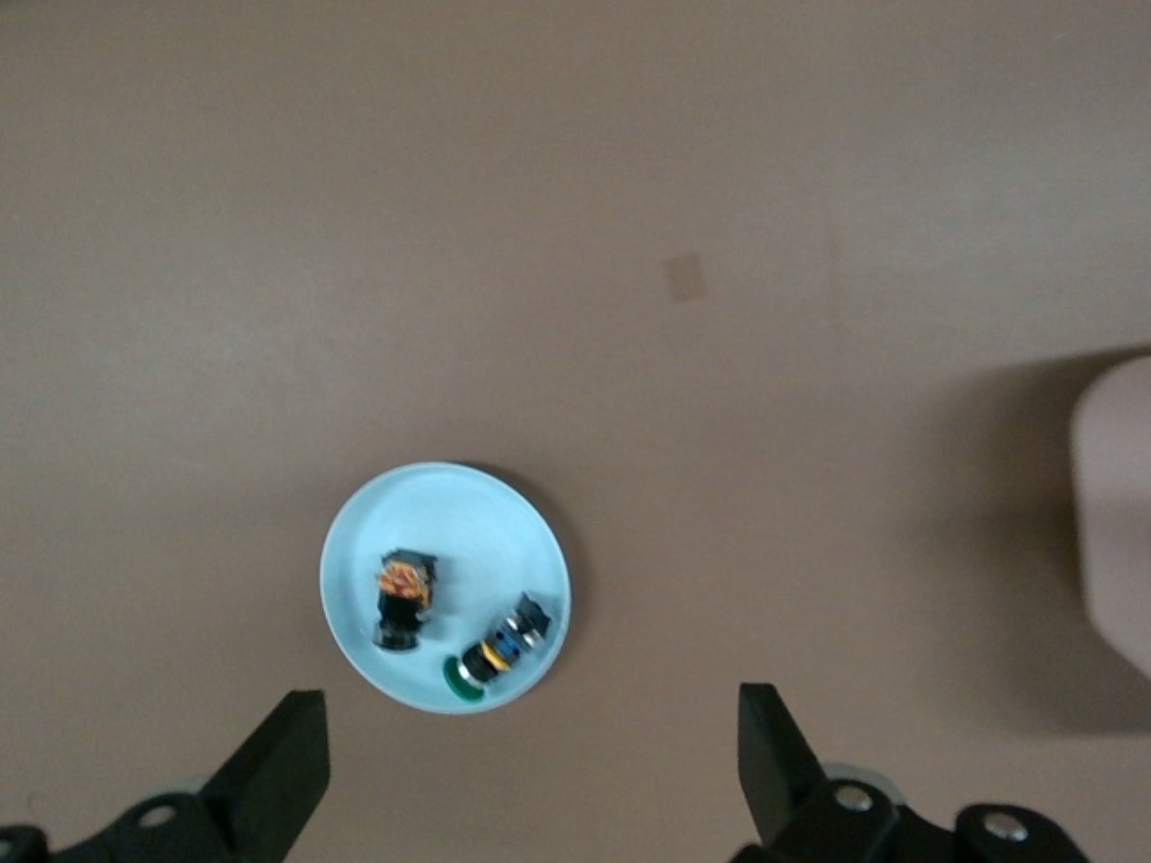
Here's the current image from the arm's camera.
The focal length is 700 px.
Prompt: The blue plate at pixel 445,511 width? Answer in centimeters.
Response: 18.4 centimeters

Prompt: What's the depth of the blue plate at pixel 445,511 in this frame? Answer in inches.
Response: 19.9 inches

